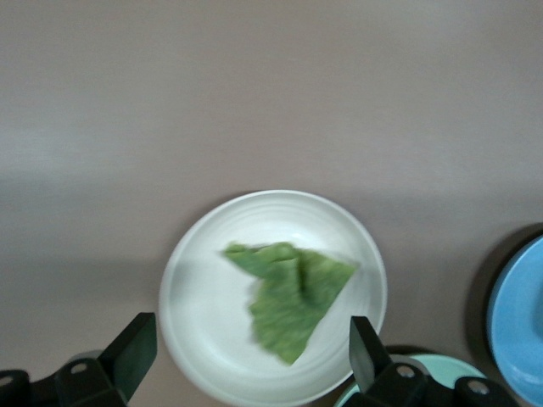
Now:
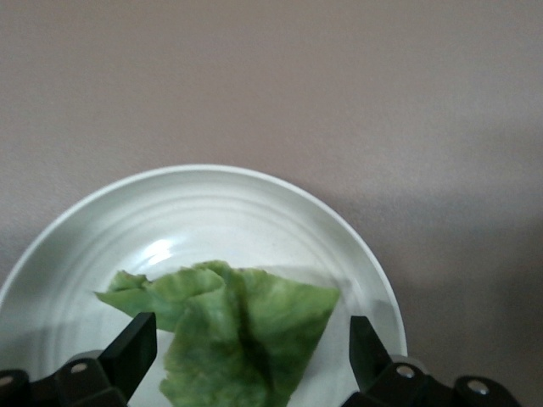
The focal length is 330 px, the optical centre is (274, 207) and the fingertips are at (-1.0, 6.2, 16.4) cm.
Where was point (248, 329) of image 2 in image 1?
[304, 281]
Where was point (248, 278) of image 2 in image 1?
[307, 254]
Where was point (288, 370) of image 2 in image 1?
[322, 305]
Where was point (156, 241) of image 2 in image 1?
[255, 226]
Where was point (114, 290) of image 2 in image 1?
[231, 251]
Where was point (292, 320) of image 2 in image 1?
[329, 280]
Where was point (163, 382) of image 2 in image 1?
[252, 304]
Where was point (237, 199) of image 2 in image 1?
[304, 209]
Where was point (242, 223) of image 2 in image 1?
[305, 222]
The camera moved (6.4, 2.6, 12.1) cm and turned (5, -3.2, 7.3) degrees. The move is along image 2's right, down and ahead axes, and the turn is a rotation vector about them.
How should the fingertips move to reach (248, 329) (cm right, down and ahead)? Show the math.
Same point in image 1: (304, 281)
Lens distortion: small
Without the rotation = (304, 281) rotated by (-5, 3.2, -7.3) degrees = (335, 307)
Disparity in x = 335 - 248 = 87 px
Pixels from centre = 335 - 274 = 61 px
Depth = (focal length · move right - pixels from centre · move ahead) / disparity = (330 · 6.4 - 61 · 12.1) / 87 = (2112 - 738.1) / 87 = 1373.9 / 87 = 15.8 cm
Right of the camera = (x - centre x) · depth / focal length = (248 - 274) · 15.8 / 330 = -1.2 cm
Down from the camera = (y - centre y) · depth / focal length = (329 - 207) · 15.8 / 330 = 5.8 cm
From the fingertips = (right, down, depth) - fingertips = (-1.2, 5.8, 15.8) - (-1.0, 6.2, 16.4) = (-0.2, -0.4, -0.6) cm
Between the fingers? yes
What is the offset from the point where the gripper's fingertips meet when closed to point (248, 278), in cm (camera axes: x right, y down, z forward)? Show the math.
Same point in image 1: (307, 254)
Lens distortion: small
Without the rotation = (307, 254) rotated by (-5, 3.2, -7.3) degrees = (334, 278)
Disparity in x = 334 - 248 = 86 px
Pixels from centre = 334 - 274 = 60 px
Depth = (focal length · move right - pixels from centre · move ahead) / disparity = (330 · 6.4 - 60 · 12.1) / 86 = (2112 - 726) / 86 = 1386 / 86 = 16.1 cm
Right of the camera = (x - centre x) · depth / focal length = (248 - 274) · 16.1 / 330 = -1.3 cm
Down from the camera = (y - centre y) · depth / focal length = (278 - 207) · 16.1 / 330 = 3.5 cm
From the fingertips = (right, down, depth) - fingertips = (-1.3, 3.5, 16.1) - (-1.0, 6.2, 16.4) = (-0.3, -2.7, -0.3) cm
Between the fingers? no
